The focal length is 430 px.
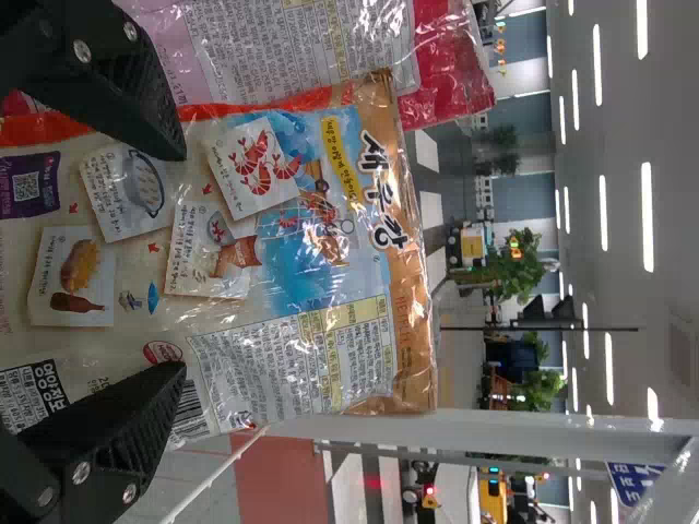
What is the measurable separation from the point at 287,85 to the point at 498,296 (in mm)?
6619

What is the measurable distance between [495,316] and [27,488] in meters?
6.78

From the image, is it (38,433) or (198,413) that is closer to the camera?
(38,433)

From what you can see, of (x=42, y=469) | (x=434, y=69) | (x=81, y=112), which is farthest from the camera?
(x=434, y=69)

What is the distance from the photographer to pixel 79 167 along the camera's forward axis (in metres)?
0.17

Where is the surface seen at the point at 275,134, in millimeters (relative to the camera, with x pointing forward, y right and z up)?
(179, -33, 52)

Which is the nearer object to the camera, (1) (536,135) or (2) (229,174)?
(2) (229,174)

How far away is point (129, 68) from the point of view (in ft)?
0.38

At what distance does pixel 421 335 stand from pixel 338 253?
0.06 meters

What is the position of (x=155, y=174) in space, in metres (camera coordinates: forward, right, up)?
(0.169, -0.078, 0.034)

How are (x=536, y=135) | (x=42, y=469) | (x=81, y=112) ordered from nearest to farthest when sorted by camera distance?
(x=42, y=469) → (x=81, y=112) → (x=536, y=135)

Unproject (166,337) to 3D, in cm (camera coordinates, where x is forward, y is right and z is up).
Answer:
(16.7, -7.3, -3.1)

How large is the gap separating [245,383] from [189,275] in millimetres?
51

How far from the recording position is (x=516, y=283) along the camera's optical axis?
6403 millimetres

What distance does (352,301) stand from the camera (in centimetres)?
19.5

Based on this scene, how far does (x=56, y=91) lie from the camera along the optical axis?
0.359 feet

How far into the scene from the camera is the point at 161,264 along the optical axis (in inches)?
6.66

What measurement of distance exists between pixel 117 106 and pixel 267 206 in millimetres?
71

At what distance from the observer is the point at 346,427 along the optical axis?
248 millimetres

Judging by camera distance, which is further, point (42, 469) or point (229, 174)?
point (229, 174)

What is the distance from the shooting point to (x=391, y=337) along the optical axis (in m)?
0.21

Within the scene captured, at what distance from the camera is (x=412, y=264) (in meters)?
0.21

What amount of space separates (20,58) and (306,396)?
0.15 meters
